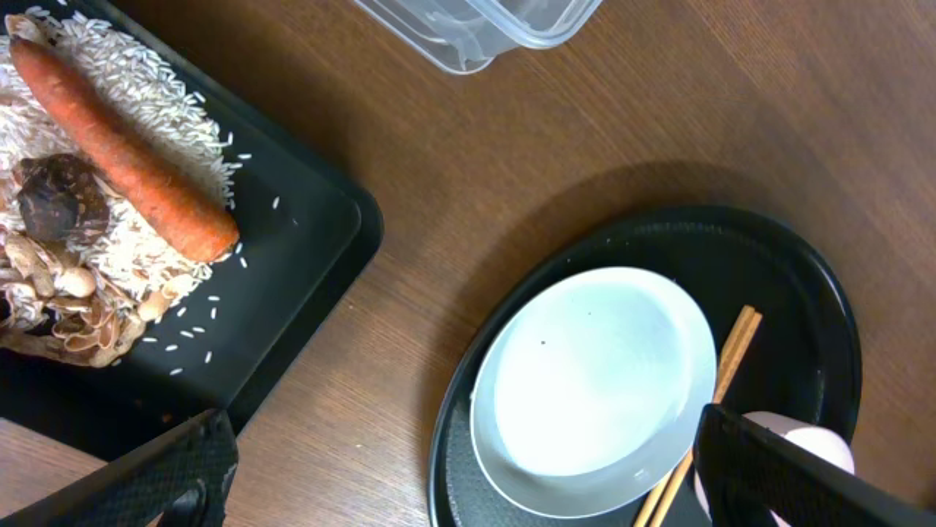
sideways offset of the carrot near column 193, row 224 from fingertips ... 13 cm to the left
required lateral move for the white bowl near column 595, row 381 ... right
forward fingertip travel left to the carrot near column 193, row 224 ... 14 cm
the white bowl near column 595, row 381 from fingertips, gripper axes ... 9 cm to the right, 15 cm down and 20 cm forward
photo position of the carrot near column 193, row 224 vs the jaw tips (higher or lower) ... higher
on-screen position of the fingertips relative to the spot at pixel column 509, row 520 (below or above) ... above
